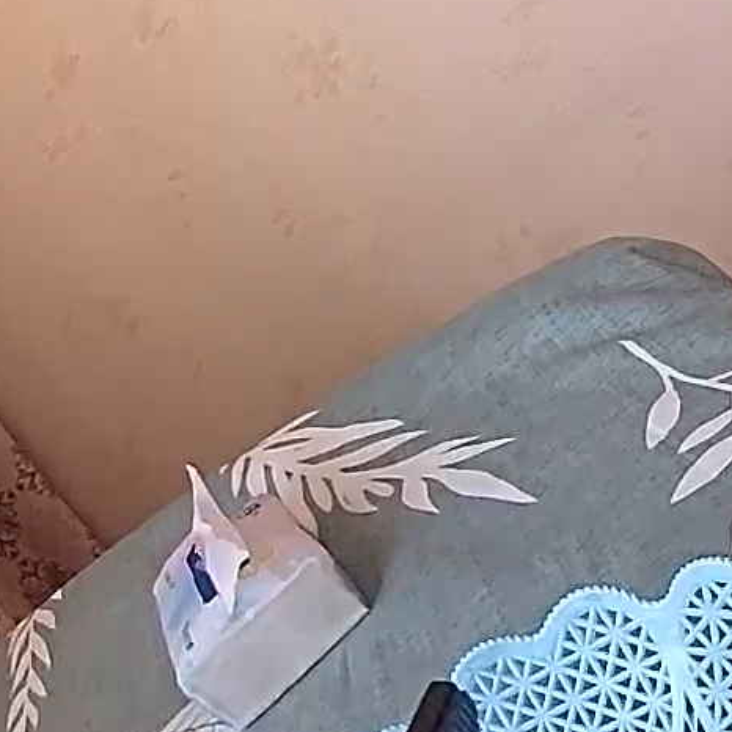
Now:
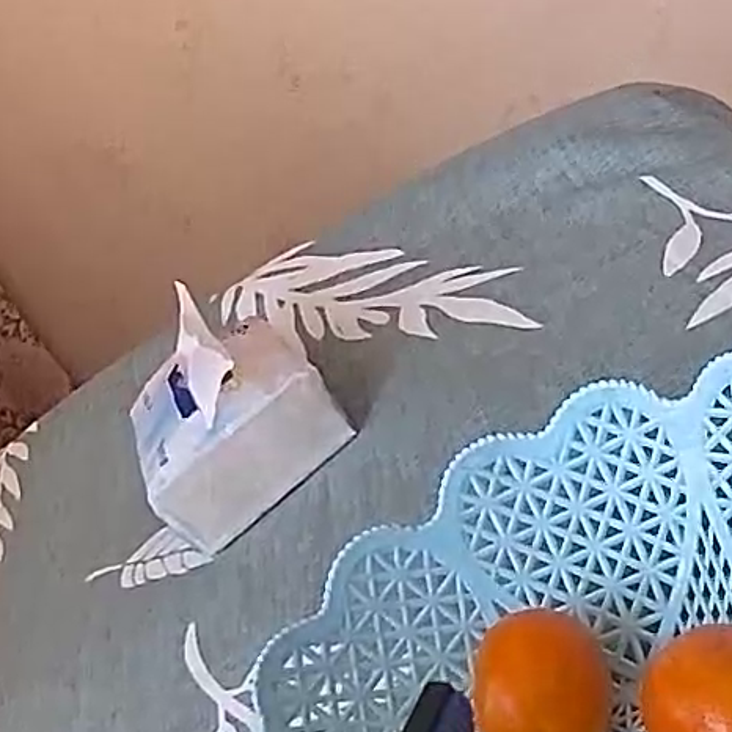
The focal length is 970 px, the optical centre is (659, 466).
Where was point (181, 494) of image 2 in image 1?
[207, 673]
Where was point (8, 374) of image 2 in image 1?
[27, 525]
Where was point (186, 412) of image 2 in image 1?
[206, 596]
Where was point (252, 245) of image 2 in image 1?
[261, 393]
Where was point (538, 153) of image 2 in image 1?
[523, 318]
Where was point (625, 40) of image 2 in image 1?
[607, 169]
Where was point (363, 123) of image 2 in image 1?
[357, 267]
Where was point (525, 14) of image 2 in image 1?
[507, 151]
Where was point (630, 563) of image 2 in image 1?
out of view
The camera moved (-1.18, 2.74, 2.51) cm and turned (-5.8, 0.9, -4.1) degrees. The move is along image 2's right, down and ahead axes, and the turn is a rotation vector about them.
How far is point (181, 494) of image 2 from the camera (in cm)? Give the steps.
Same point in image 1: (207, 673)
Lens distortion: too large to triangulate
Depth ≈ 38.4 cm
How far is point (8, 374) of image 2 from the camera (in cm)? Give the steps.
Same point in image 1: (27, 525)
Lens distortion: too large to triangulate
Depth ≈ 104.5 cm
